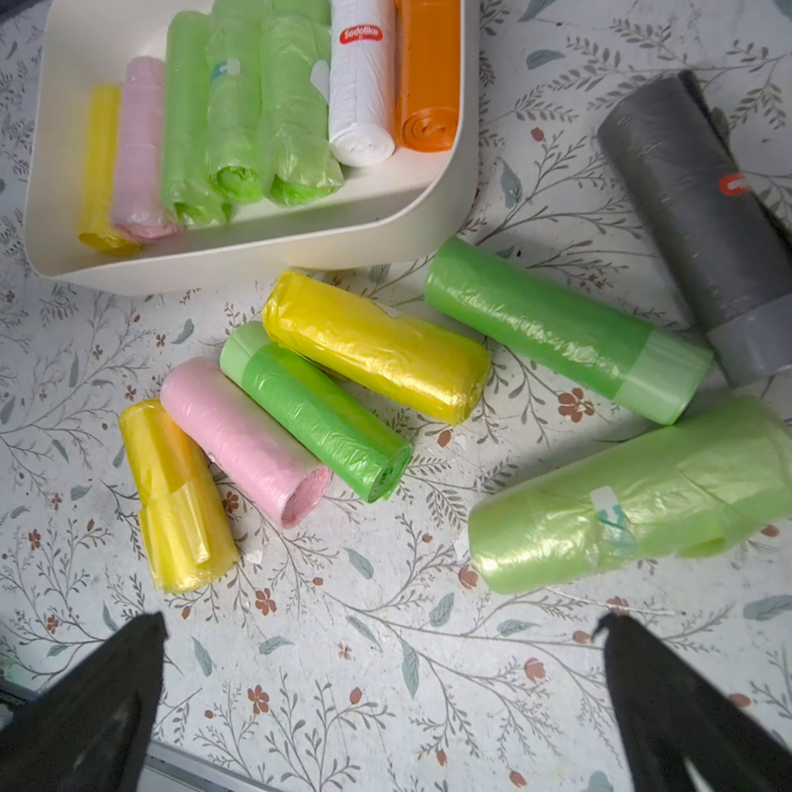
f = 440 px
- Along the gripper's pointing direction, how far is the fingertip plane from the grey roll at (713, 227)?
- about 15.8 centimetres
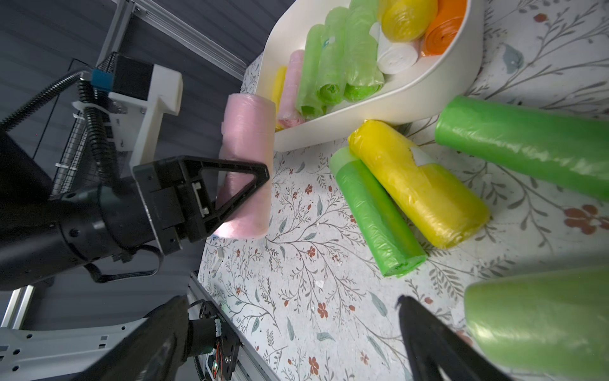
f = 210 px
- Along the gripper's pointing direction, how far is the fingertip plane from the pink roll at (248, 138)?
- about 14.0 centimetres
